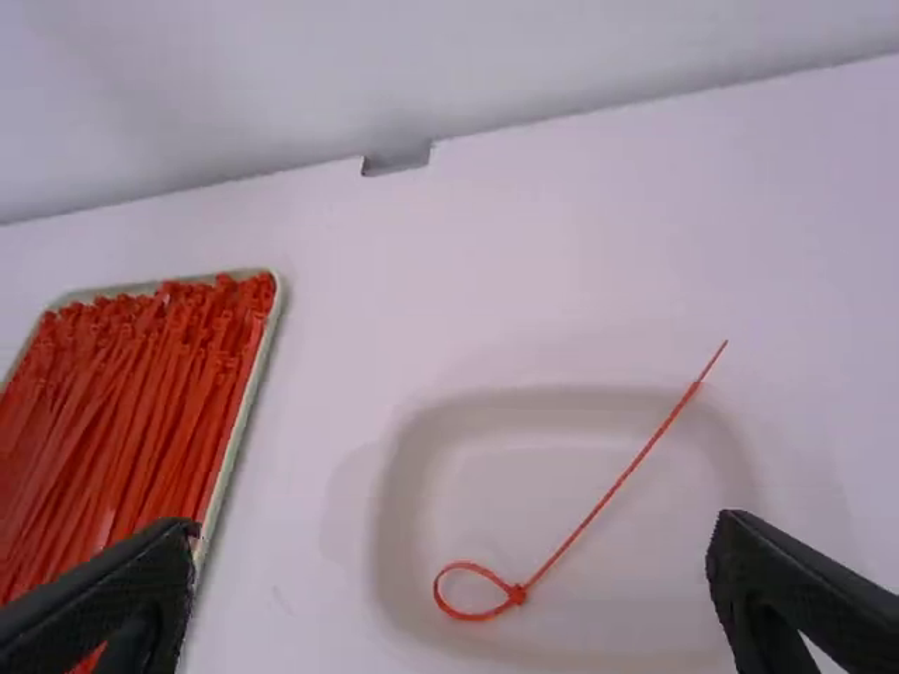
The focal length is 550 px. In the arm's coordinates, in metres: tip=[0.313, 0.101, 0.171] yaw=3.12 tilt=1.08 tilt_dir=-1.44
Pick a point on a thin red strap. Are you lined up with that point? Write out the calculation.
Thin red strap: pixel (516, 593)
Spot straight below the gripper: (581, 655)
Gap right in the picture ≈ -0.029 m
Gap up in the picture ≈ 0.028 m
Picture right, in the arm's axes = (cos(yaw), sin(yaw)) = (cos(3.12), sin(3.12)) = (-1.000, 0.022)
Picture up, in the arm's axes = (-sin(yaw), cos(yaw)) = (-0.022, -1.000)
Move = gap right · picture right + gap up · picture up = -0.029 · (-1.000, 0.022) + 0.028 · (-0.022, -1.000) = (0.028, -0.029) m
Target = tip + move = (0.313, 0.101) + (0.028, -0.029) = (0.341, 0.072) m
Length of the move = √(0.028² + (-0.029)²) = 0.040 m
Lined up (within 0.02 m)? 0.040 ≥ 0.02, so no
